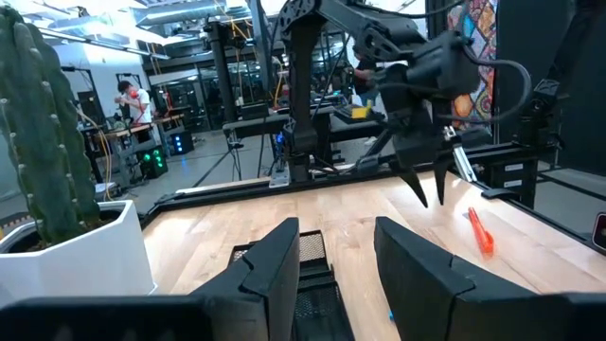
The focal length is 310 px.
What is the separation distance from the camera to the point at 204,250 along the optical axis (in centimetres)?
54.3

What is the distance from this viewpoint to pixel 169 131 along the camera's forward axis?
4698mm

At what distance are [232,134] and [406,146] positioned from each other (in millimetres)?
982

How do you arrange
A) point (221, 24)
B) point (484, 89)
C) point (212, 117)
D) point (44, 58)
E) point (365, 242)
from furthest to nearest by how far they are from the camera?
1. point (212, 117)
2. point (484, 89)
3. point (221, 24)
4. point (365, 242)
5. point (44, 58)

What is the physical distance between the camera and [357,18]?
1.402ft

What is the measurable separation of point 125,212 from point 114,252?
49 mm

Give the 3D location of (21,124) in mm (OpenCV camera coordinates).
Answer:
(-280, -49, 299)

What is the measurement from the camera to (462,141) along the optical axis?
40.5 centimetres

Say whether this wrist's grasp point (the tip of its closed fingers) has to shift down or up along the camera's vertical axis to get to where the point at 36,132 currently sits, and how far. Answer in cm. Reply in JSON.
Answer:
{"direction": "up", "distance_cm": 6.1}

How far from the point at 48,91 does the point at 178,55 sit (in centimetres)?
508.7

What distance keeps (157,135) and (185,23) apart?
1.77 metres

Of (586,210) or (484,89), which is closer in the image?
(586,210)

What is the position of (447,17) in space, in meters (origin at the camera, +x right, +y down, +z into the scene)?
(0.316, -0.349, 0.678)

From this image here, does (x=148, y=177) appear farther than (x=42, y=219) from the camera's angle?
Yes

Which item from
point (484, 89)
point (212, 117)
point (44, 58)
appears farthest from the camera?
point (212, 117)

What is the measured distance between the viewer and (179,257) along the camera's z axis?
533mm

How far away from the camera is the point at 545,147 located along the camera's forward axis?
76.4 cm

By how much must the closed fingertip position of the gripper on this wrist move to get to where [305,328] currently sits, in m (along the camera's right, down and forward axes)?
(-0.010, 0.143, 0.211)

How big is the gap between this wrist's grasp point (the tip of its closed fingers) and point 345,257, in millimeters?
364

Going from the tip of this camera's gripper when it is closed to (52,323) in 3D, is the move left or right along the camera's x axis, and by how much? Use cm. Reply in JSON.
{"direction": "left", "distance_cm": 4.0}

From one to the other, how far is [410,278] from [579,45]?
864 millimetres

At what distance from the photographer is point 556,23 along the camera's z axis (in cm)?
254.6

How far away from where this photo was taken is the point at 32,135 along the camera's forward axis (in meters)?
0.30

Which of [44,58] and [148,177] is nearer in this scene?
[44,58]

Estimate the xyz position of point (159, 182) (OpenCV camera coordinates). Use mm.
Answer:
(-1858, 107, 3886)

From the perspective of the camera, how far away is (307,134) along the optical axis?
73.6 cm

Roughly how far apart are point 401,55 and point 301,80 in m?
0.31
